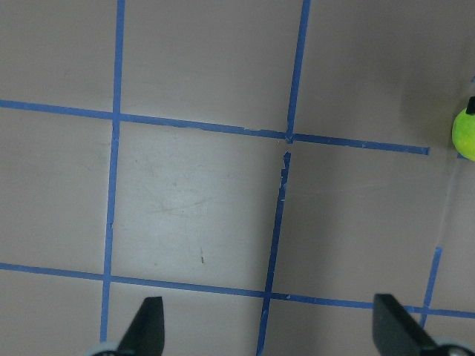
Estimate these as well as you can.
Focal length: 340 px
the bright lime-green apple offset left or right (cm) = right: 27.1
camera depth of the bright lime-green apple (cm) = 43.2
